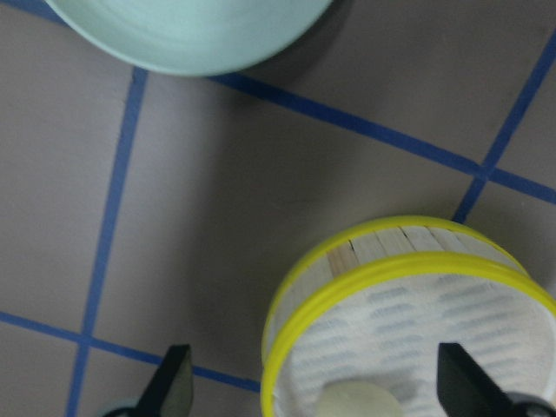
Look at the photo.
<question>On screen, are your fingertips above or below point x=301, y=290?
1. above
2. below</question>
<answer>2. below</answer>
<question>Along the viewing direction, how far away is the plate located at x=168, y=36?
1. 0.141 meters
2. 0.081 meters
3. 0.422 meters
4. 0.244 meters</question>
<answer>4. 0.244 meters</answer>
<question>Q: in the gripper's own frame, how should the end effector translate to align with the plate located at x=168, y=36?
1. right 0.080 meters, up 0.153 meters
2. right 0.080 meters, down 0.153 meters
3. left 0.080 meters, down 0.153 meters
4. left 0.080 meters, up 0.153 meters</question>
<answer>4. left 0.080 meters, up 0.153 meters</answer>
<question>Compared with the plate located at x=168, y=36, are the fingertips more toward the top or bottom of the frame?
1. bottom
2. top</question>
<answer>1. bottom</answer>
